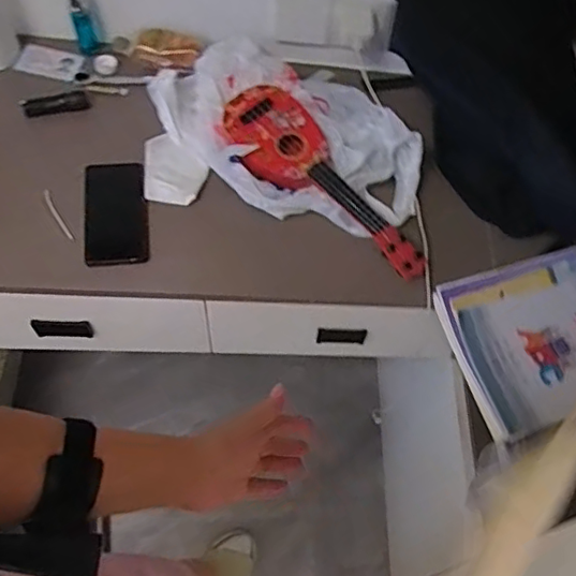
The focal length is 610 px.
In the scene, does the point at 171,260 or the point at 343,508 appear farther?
the point at 343,508

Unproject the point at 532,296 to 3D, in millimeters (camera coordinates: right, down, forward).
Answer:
(331, 12, 790)

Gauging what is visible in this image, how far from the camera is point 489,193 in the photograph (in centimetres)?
86.9

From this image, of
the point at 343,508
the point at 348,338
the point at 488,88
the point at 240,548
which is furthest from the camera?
the point at 343,508

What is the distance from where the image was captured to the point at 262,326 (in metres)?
0.86

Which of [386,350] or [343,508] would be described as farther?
[343,508]

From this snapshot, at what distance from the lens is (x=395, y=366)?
149.7 cm

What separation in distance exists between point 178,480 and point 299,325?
1.318 feet

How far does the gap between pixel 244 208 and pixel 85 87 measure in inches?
12.35

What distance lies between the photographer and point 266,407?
21.25 inches

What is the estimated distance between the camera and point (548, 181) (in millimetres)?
836

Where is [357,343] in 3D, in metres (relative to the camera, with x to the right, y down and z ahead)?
(0.107, 0.086, 0.915)

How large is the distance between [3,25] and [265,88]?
1.266ft

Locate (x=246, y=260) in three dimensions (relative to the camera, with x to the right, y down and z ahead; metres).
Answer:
(-0.054, -0.036, 0.840)

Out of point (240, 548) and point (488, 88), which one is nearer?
point (488, 88)

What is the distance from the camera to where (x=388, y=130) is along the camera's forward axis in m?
0.88

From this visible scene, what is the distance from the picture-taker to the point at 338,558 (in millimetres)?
1411

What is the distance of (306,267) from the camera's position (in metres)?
0.84

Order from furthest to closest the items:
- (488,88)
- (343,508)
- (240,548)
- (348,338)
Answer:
1. (343,508)
2. (240,548)
3. (348,338)
4. (488,88)

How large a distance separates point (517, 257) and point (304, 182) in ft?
1.06

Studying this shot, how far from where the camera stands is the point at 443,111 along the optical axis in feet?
2.76

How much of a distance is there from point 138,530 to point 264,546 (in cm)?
28.4

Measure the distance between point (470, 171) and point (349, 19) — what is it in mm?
296
